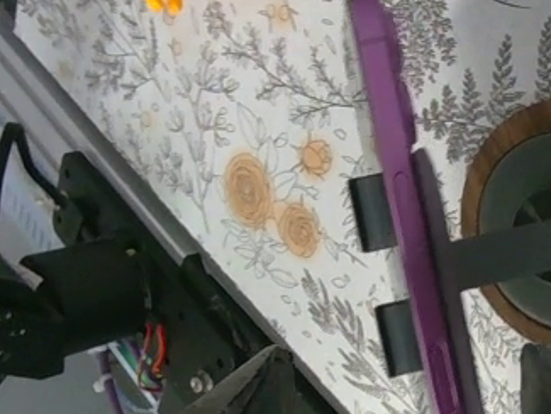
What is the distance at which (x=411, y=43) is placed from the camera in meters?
0.296

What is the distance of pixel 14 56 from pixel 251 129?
0.261 m

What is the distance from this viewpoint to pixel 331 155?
13.45 inches

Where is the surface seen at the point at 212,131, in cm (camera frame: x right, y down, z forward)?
(-3.1, -3.9, 40.6)

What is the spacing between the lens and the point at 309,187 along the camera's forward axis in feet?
1.168

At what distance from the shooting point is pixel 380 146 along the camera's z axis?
0.565 ft

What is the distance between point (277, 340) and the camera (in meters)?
0.403

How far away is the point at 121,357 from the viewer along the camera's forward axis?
53.2cm

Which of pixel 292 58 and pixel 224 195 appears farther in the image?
pixel 224 195

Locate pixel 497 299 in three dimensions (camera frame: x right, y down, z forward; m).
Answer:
(0.086, 0.036, 0.273)

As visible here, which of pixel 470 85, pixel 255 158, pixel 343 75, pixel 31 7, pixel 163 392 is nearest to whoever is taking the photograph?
pixel 470 85

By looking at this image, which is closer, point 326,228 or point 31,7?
point 326,228

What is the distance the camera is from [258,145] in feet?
1.248

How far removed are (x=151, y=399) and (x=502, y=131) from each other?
0.337 m

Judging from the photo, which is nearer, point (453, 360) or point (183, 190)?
point (453, 360)

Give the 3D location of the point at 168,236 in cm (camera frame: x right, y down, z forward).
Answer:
(-6.2, 1.9, 45.9)

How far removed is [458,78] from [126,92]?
0.242m

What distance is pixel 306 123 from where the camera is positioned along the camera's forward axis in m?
0.350

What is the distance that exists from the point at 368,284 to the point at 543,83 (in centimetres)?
12.6

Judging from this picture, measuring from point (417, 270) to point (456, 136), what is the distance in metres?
0.130

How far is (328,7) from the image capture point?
0.328 metres

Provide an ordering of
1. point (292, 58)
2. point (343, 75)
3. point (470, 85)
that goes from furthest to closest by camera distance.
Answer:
1. point (292, 58)
2. point (343, 75)
3. point (470, 85)

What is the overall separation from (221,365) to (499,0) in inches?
10.14
